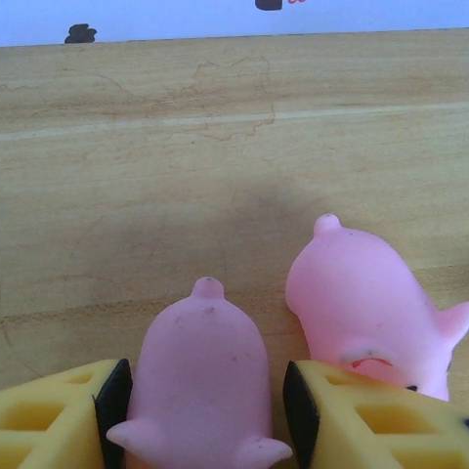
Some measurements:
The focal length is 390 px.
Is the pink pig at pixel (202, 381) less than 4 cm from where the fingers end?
yep

